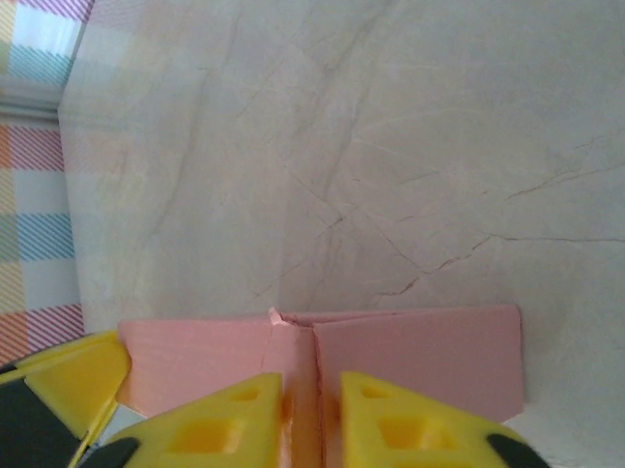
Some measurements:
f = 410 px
[request] Compute the depth of the spot at <441, 107> in camera coordinates.
a: 17.7 centimetres
b: 12.0 centimetres
c: 5.5 centimetres
d: 8.1 centimetres
[reply] a: 17.7 centimetres
[request] For this image, is the spot at <376, 70> less than 50 centimetres away from the camera?
a: No
b: Yes
[reply] b: Yes
[request] Is it the spot at <10, 12> or the spot at <254, 188> that's farther from the camera?
a: the spot at <10, 12>
b: the spot at <254, 188>
[reply] a: the spot at <10, 12>
[request] What's the distance from my viewpoint to the spot at <215, 192>?
a: 32.4 centimetres
b: 22.2 centimetres
[reply] a: 32.4 centimetres
[request] What distance is the spot at <444, 196> from the camera at?
a: 17.7 centimetres
b: 8.3 centimetres
[reply] a: 17.7 centimetres
[request] how far apart the spot at <10, 12> and the spot at <376, 70>
a: 63.0 centimetres
b: 90.5 centimetres
[reply] a: 63.0 centimetres
[request] Tell me how far into the scene the spot at <488, 265> sits, measured from the camera.
a: 5.1 centimetres
b: 9.2 centimetres
c: 29.3 centimetres
d: 16.4 centimetres
[reply] d: 16.4 centimetres
[request] Estimate how far the spot at <441, 107> lies from the spot at <444, 196> in the physical scene.
a: 2.6 centimetres
b: 3.8 centimetres
c: 1.8 centimetres
d: 5.7 centimetres
[reply] b: 3.8 centimetres
